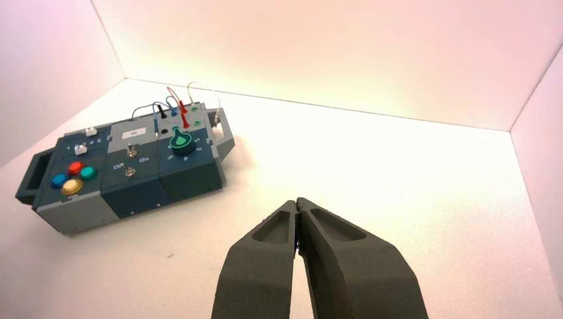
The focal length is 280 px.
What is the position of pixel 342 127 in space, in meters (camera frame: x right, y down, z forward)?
(0.156, -0.076, 0.704)

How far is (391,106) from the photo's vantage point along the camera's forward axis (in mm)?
709

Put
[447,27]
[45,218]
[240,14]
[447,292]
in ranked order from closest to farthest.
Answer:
[447,292] → [45,218] → [447,27] → [240,14]

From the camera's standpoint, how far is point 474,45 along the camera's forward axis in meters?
0.561

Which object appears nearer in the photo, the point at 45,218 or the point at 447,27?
the point at 45,218

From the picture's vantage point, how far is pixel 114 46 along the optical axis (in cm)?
90.5

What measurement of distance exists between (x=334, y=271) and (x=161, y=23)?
883 mm

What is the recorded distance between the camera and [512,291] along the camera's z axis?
402 mm

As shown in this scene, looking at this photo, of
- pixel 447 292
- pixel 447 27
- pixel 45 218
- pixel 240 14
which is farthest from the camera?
pixel 240 14

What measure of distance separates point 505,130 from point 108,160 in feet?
2.826

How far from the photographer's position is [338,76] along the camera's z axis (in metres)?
0.705

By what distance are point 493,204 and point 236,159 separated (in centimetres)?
51.4

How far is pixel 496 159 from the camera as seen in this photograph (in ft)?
1.934

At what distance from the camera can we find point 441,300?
0.400 metres

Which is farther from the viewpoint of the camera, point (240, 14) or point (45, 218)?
point (240, 14)

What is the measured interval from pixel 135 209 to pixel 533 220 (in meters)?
0.707

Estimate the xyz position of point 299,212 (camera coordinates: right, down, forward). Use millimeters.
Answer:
(9, 24, 123)

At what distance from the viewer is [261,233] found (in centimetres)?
9.5

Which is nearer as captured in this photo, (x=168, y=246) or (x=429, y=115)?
(x=168, y=246)

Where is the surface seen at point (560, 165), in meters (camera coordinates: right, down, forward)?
(0.449, 0.013, 0.449)

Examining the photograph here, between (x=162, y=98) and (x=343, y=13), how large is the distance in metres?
0.579

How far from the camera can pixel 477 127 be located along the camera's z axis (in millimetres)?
664

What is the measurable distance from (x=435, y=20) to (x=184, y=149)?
0.548 metres
